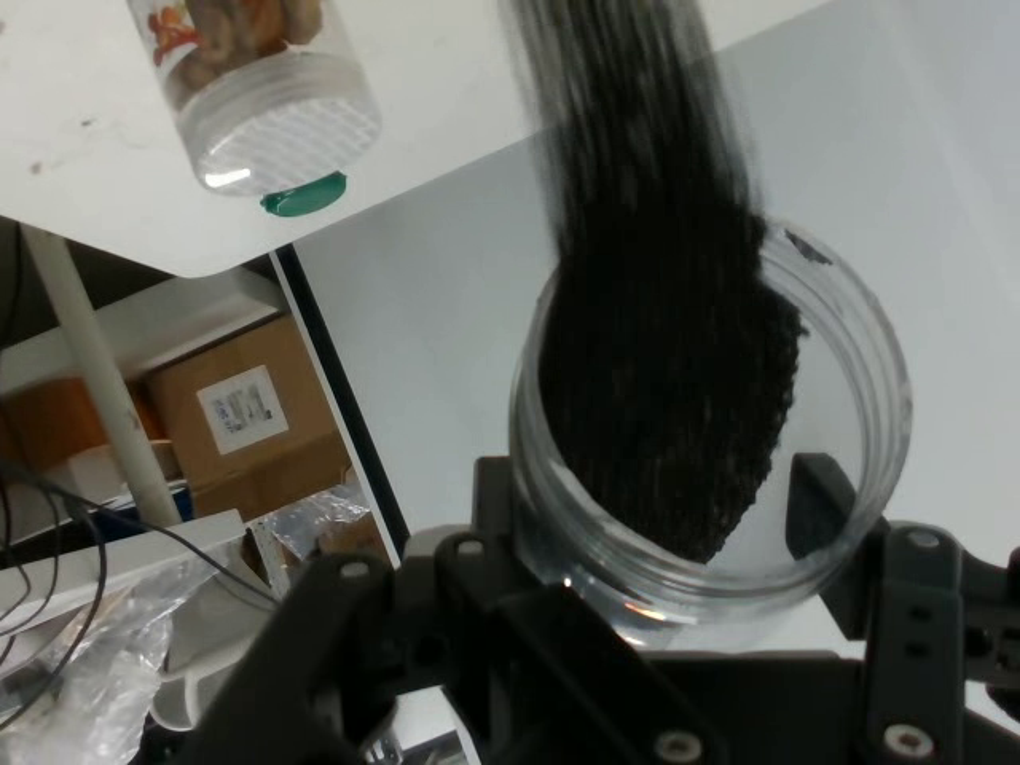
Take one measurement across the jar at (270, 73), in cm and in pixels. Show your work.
Real size ≈ 6.1 cm
Edges: (172, 112), (349, 43)
Apparent size = sqrt((349 - 172)^2 + (112 - 43)^2) = 190 px
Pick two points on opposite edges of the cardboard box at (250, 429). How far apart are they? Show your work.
Real size ≈ 22.8 cm
Edges: (216, 345), (281, 505)
Apparent size = sqrt((281 - 216)^2 + (505 - 345)^2) = 173 px
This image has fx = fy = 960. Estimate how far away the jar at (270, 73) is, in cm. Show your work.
Distance = focal length * real size / apparent size = 960 * 6.1 / 190 = 30.8 cm
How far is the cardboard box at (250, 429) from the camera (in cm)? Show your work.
Distance = focal length * real size / apparent size = 960 * 22.8 / 173 = 126.5 cm
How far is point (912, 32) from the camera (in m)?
0.85
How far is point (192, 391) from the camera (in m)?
1.28
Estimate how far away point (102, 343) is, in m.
1.13
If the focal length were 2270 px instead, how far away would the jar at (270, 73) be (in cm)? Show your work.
Distance = focal length * real size / apparent size = 2270 * 6.1 / 190 = 72.9 cm
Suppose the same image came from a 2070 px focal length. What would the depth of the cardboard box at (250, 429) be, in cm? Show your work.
Distance = focal length * real size / apparent size = 2070 * 22.8 / 173 = 272.8 cm
